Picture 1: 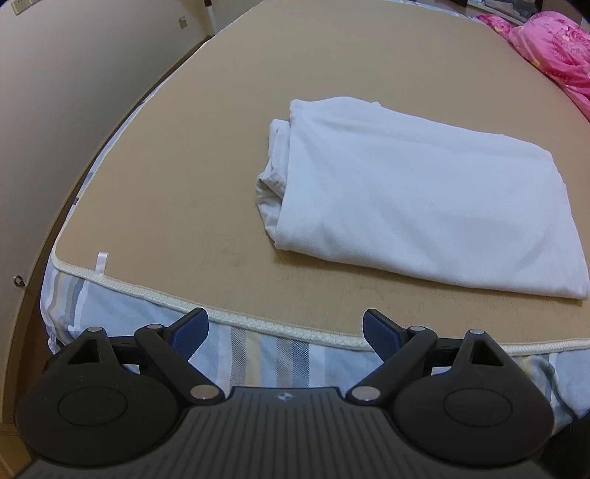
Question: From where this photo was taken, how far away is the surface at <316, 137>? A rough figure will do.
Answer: Approx. 342 mm.

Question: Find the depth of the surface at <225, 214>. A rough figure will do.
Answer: Approx. 347 mm.

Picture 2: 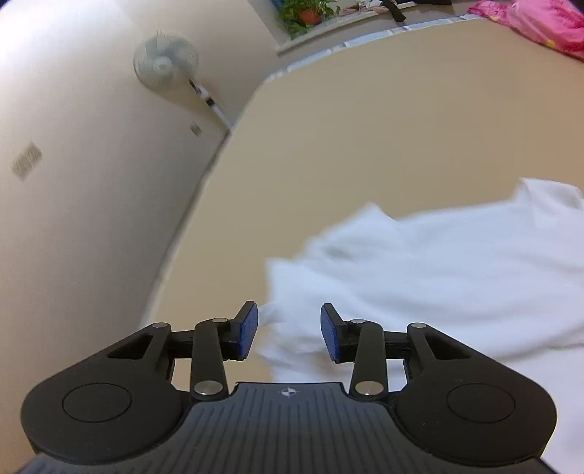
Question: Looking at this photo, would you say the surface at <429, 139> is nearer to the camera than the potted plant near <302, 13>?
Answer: Yep.

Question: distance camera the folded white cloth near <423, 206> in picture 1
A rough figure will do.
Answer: Approx. 314 mm.

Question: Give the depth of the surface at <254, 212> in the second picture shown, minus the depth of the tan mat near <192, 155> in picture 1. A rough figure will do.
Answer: 113 mm.

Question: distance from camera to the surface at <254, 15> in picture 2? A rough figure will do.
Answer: Approx. 1283 mm.

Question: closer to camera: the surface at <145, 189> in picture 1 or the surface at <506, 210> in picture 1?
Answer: The surface at <506, 210> in picture 1.

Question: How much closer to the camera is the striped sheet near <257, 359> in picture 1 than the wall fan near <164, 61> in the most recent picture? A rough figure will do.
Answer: 1005 mm.

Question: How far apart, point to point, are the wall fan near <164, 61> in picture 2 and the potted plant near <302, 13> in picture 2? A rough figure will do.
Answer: Approx. 1031 mm.

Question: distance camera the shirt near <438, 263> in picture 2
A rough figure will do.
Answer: Approx. 271 mm.

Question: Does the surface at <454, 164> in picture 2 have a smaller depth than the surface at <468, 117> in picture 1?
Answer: Yep.

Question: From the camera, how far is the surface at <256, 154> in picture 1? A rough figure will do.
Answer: Approx. 405 mm.

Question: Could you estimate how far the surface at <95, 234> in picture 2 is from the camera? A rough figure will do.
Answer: Approx. 1133 mm.

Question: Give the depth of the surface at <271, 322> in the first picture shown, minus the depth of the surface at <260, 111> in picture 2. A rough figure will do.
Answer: -647 mm.

